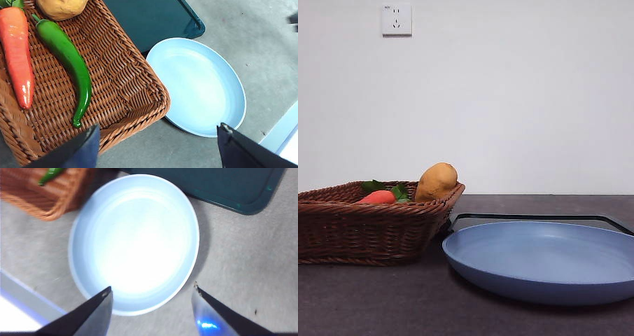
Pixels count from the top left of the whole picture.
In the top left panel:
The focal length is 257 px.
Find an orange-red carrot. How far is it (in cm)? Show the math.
Position in the image: (14, 54)
Endpoints: (6, 8), (33, 96)
Apparent span = √((33 − 6)² + (96 − 8)²) = 92 px
True span ≈ 12.3 cm
Depth = focal length × true span / apparent span = 257 × 12.3 / 92 = 34.4 cm
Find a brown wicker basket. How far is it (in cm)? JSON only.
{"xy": [127, 92], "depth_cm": 38.2}
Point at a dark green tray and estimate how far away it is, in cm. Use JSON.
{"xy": [149, 11], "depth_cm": 53.0}
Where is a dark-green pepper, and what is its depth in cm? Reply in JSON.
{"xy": [67, 65], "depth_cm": 35.3}
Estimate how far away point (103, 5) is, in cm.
39.4
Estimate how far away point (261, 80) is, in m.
0.566
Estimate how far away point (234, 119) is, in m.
0.452
